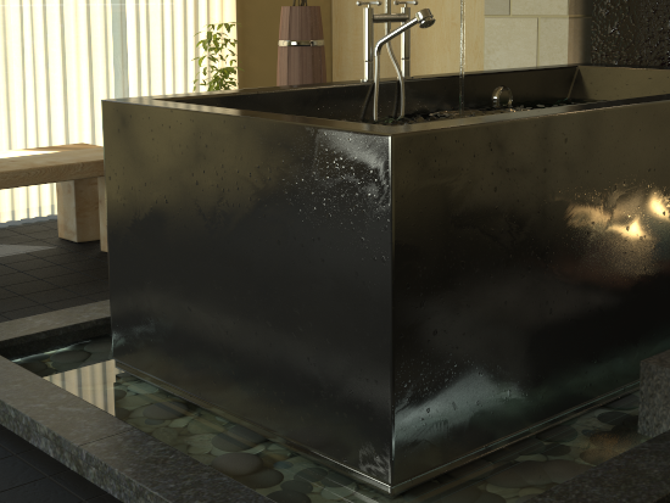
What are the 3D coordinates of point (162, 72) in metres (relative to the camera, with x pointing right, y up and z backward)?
(-0.86, 0.89, -5.33)

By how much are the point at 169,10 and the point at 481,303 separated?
348cm

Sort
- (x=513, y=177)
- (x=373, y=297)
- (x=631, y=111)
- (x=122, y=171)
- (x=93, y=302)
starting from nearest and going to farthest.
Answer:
(x=373, y=297) < (x=513, y=177) < (x=631, y=111) < (x=122, y=171) < (x=93, y=302)

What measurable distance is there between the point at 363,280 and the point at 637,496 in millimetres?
651

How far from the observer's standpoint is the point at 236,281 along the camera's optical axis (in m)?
2.46

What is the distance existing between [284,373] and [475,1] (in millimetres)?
3349

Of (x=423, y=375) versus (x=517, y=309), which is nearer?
(x=423, y=375)

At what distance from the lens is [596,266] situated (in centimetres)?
254

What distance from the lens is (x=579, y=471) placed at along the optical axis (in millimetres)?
2319

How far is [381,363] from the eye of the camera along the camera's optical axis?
214 centimetres

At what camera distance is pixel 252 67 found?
18.8 ft

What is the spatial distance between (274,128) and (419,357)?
564mm

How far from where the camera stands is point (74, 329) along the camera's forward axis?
3.15m

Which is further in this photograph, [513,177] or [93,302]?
[93,302]

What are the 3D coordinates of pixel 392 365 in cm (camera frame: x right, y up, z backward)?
(11, -22, -212)

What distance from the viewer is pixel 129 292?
2.82 metres

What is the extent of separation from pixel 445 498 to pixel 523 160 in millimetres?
716

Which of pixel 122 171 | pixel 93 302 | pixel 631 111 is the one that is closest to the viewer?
pixel 631 111

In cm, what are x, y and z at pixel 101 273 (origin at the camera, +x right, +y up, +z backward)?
(-87, -8, -405)

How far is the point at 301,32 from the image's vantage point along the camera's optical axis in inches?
195

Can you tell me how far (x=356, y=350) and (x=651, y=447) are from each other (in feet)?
2.13

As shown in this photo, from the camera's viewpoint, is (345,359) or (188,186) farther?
(188,186)

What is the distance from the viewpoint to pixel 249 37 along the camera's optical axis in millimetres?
5692
